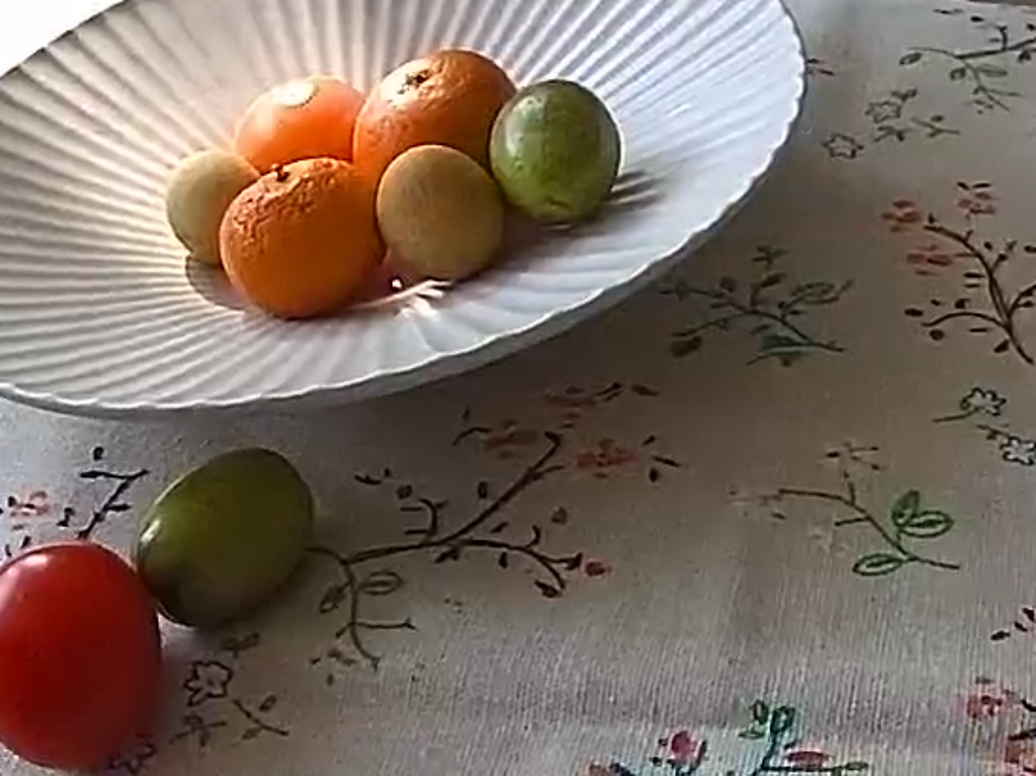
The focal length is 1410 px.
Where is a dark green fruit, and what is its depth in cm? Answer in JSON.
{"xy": [229, 527], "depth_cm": 23.6}
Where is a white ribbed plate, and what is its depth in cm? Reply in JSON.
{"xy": [40, 272], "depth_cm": 29.5}
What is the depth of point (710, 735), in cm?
21.5
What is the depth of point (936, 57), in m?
0.359
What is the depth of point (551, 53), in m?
0.342
